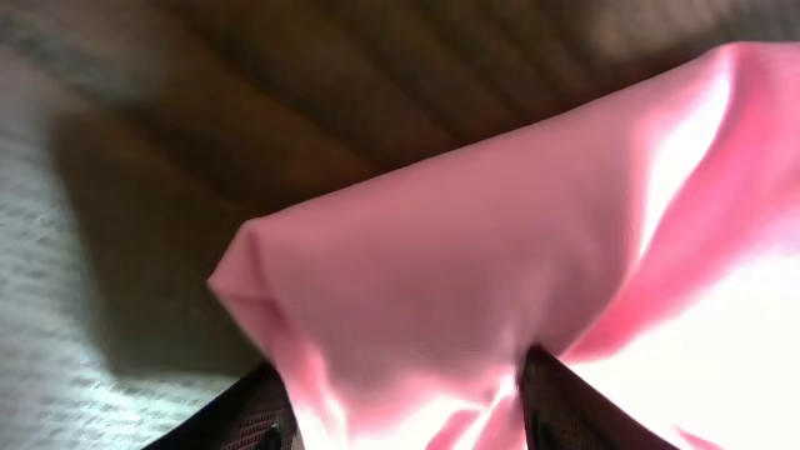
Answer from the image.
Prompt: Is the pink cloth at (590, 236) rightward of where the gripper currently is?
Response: Yes

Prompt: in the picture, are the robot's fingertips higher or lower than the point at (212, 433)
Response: Higher

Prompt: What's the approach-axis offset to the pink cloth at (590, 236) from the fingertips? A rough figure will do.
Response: 2 centimetres

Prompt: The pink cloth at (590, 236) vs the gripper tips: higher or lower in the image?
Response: Higher

